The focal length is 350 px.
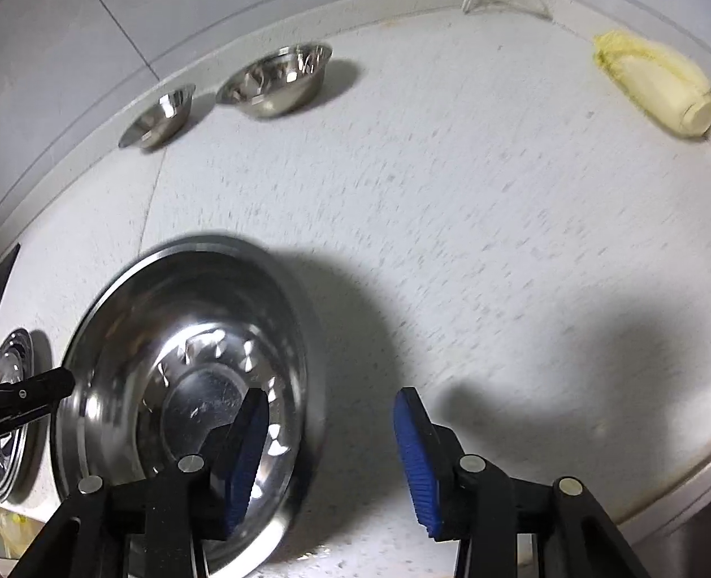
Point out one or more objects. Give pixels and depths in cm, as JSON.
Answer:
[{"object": "table", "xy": [494, 245], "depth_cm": 17.2}, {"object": "bowl", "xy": [189, 409], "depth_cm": 16.3}]

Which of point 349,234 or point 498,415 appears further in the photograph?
point 349,234

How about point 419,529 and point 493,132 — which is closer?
point 419,529

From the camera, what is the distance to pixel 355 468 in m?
0.14

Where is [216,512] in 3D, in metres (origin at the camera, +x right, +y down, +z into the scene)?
(-0.030, 0.050, 0.061)

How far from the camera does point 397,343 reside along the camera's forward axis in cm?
16.1

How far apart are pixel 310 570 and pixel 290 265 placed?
164 mm

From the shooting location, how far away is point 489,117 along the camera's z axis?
22.3cm

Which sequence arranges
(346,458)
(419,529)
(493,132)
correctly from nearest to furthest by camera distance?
(419,529), (346,458), (493,132)

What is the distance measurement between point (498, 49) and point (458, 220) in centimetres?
25.1

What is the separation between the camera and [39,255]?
36.4 centimetres

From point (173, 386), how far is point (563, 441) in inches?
7.85

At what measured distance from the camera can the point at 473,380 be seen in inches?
5.63

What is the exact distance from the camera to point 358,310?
0.17 m

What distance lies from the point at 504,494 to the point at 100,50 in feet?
2.02

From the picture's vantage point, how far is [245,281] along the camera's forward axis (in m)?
0.16

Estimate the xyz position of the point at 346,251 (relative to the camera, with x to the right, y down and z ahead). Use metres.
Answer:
(-0.005, -0.021, 0.194)

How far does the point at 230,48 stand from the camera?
1.246 ft
